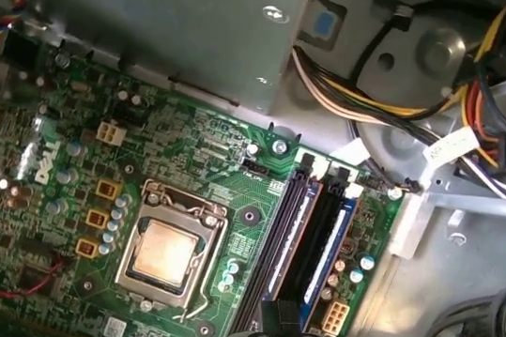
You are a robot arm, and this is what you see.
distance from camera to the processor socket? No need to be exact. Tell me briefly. Roughly 215 mm from the viewpoint.
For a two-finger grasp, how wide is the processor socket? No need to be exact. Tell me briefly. Just about 49 mm.
